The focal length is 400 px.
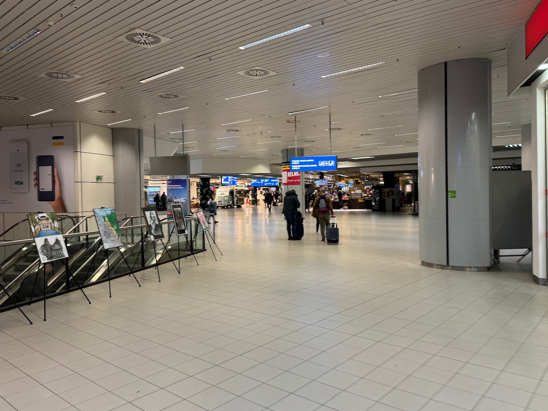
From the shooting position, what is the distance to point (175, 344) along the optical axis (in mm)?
4068

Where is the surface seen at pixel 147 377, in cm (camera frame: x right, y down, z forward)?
(-104, 142, 332)

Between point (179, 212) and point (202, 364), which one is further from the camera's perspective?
point (179, 212)

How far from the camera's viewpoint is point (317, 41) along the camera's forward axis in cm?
636

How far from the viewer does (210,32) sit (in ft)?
19.4

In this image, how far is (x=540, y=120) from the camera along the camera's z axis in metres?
6.04

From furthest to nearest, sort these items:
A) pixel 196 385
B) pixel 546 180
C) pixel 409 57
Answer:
pixel 409 57 → pixel 546 180 → pixel 196 385

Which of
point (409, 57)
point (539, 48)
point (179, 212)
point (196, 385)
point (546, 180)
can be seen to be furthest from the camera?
point (179, 212)

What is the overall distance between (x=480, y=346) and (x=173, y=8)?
527 cm

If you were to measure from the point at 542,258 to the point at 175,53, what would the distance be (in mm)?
6855

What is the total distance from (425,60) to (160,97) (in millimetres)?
6159

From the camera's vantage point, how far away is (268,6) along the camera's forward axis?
511cm

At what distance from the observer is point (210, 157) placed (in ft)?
86.4

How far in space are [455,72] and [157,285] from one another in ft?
21.8

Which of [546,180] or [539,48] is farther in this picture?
[546,180]

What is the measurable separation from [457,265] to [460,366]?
449cm

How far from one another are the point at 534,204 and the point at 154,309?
6.01 metres

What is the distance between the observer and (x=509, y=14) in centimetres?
543

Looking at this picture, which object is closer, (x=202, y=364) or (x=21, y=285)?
(x=202, y=364)

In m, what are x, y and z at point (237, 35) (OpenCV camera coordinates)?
(-0.56, -2.59, 6.06)

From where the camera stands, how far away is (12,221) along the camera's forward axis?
43.2ft

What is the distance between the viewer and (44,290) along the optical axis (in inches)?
201

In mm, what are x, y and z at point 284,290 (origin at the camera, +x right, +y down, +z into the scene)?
(168, 1330, 6229)
